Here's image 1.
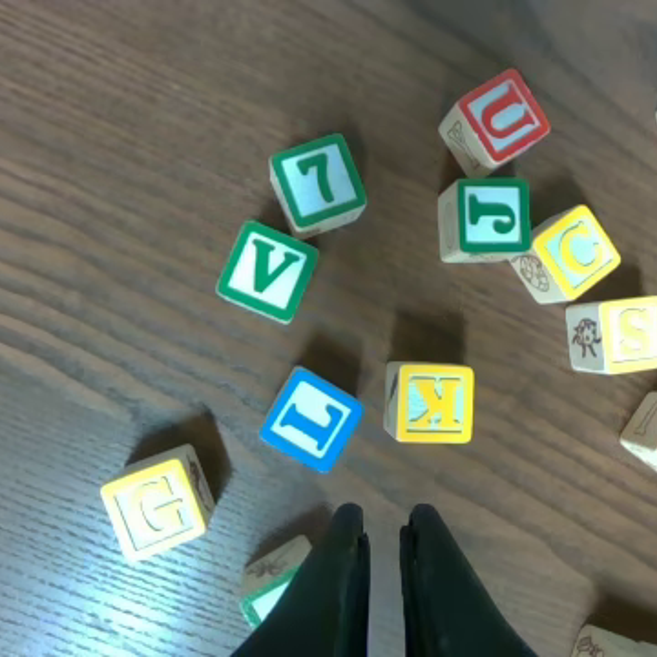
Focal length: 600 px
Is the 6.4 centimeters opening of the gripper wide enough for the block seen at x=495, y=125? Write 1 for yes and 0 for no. 1
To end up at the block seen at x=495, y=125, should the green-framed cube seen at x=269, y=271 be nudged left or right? Right
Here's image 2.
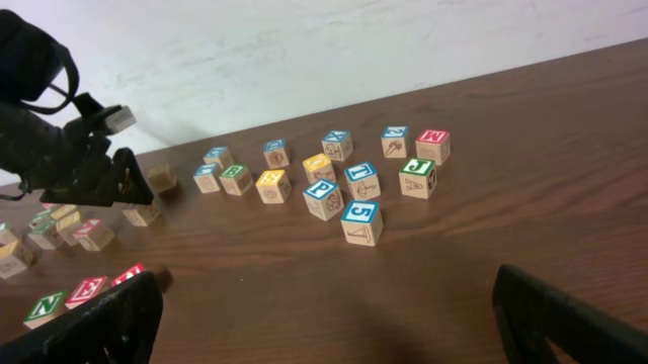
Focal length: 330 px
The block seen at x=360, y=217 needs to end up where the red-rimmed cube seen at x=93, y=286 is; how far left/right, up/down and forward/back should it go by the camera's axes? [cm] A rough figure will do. Left by 26 centimeters / down by 7 centimeters / forward by 2 centimeters
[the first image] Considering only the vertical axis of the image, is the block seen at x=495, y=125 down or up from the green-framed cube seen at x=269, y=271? Up
